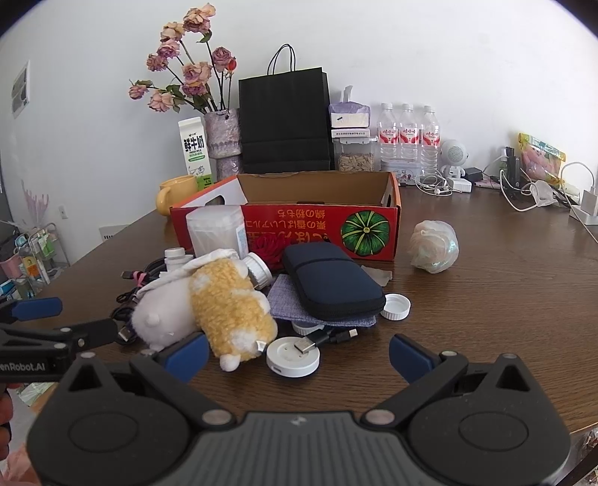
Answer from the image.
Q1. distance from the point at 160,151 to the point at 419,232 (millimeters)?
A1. 1011 mm.

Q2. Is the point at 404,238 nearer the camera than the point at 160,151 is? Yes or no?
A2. Yes.

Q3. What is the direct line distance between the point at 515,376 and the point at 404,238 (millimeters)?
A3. 355 mm.

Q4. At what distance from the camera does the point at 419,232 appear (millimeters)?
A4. 294 mm.

